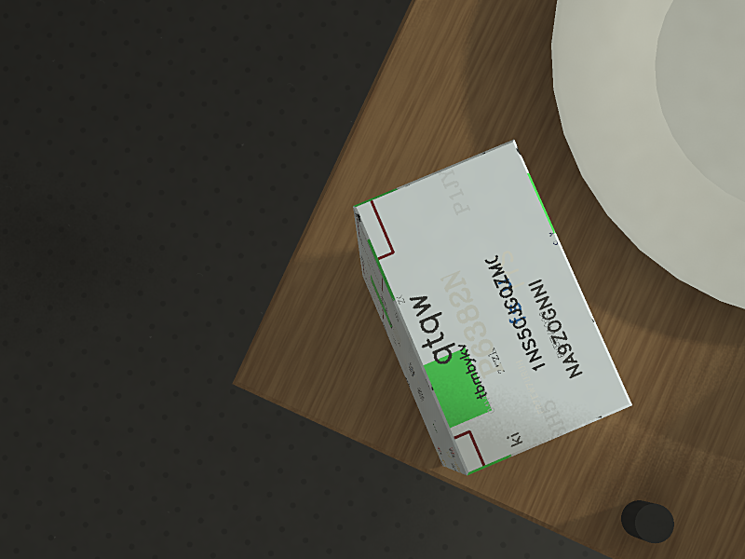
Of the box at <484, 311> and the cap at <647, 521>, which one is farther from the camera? the cap
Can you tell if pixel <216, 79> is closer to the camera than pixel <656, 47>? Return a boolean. false
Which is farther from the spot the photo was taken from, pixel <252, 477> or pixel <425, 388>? pixel <252, 477>
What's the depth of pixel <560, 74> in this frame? 55 cm
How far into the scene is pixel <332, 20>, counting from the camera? 138 cm
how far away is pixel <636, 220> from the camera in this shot 54 cm
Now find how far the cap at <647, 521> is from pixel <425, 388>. 15 cm
